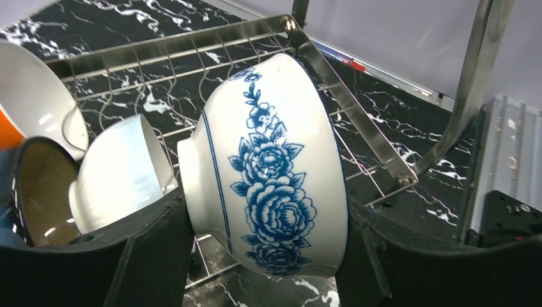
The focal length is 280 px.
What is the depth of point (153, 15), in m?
0.48
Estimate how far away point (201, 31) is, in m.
0.43
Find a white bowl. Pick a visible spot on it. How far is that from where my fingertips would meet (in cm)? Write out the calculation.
Where the fingertips would meet: at (261, 189), depth: about 14.9 cm
White bowl: at (262, 177), depth: about 9.8 cm
Forward = object depth - fingertip depth = 9.8 - 14.9 = -5.1 cm
Right of the fingertips: about 0.1 cm
Down from the fingertips: about -1.0 cm
Straight-line distance = sqrt(forward^2 + right^2 + down^2) = sqrt((-5.1)^2 + 0.1^2 + (-1.0)^2) = 5.2 cm
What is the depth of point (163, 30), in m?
0.46
